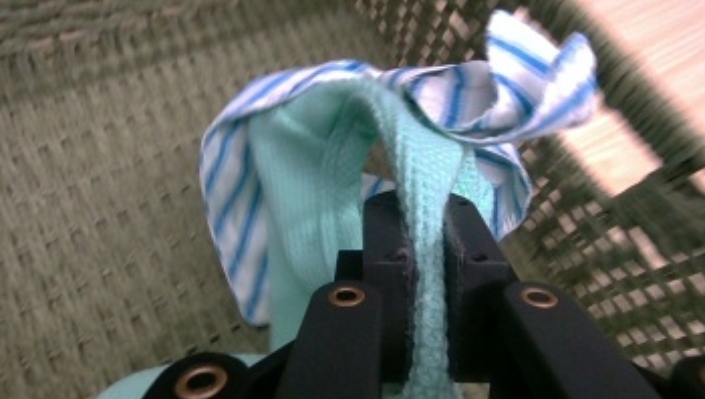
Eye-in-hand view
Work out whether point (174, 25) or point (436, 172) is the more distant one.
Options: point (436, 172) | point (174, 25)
point (174, 25)
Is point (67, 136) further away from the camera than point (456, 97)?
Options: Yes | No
Yes
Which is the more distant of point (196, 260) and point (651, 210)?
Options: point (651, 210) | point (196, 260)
point (196, 260)
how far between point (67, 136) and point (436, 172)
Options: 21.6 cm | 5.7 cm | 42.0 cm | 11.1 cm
21.6 cm
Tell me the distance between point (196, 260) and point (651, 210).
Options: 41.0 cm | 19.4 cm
19.4 cm
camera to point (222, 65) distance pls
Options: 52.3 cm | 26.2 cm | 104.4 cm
26.2 cm
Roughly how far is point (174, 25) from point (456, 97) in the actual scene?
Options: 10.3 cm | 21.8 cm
21.8 cm
